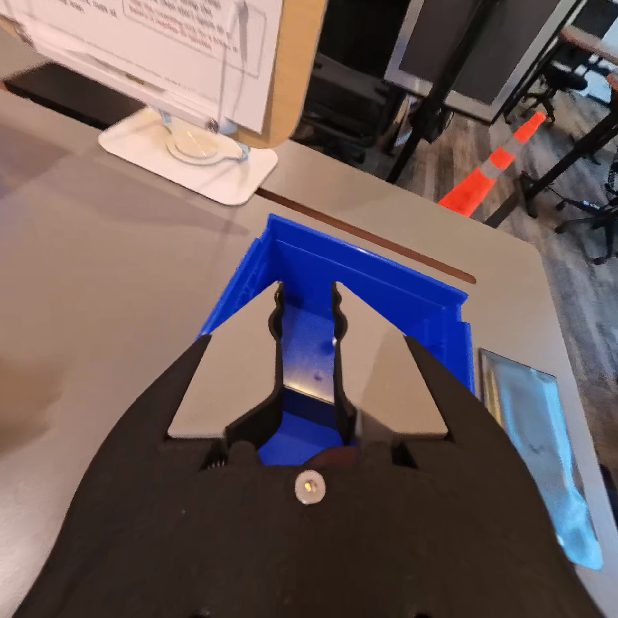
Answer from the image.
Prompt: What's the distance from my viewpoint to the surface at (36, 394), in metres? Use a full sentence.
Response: The distance from the camera to the surface at (36, 394) is 0.222 metres.

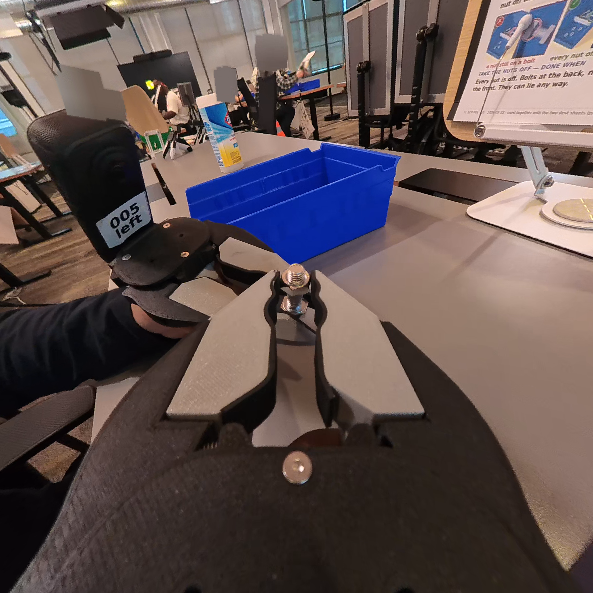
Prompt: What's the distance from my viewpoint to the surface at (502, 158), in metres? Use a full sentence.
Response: The distance from the camera to the surface at (502, 158) is 2.021 metres.

